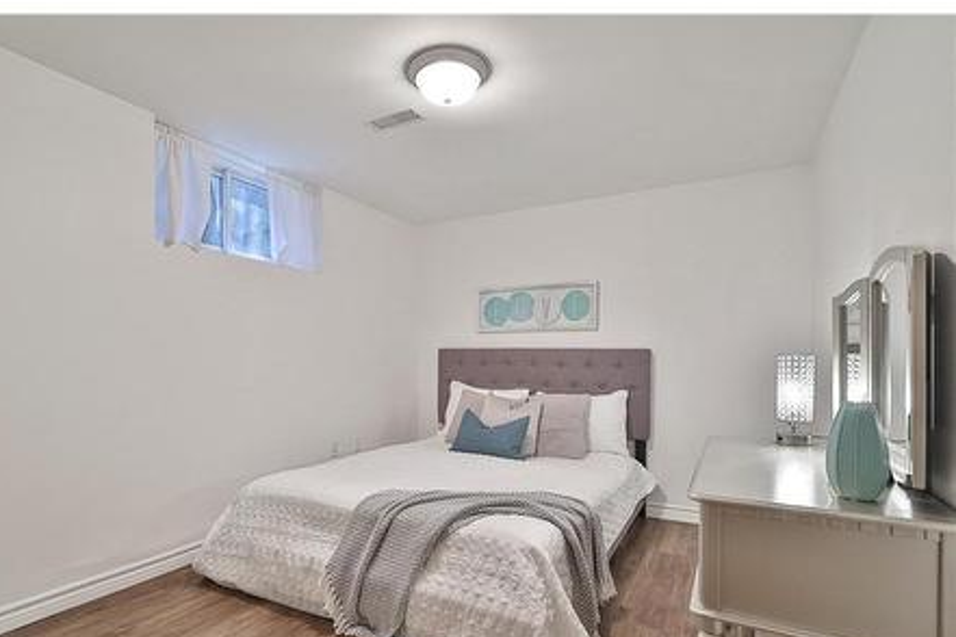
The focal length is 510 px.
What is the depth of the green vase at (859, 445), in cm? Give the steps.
Edge pixels: (859, 401), (859, 502)
Physical size ≈ 22.1 cm
Apparent size = 502 - 401 = 101 px
Distance = focal length · physical size / apparent size = 510 · 22.1 / 101 = 111.6 cm
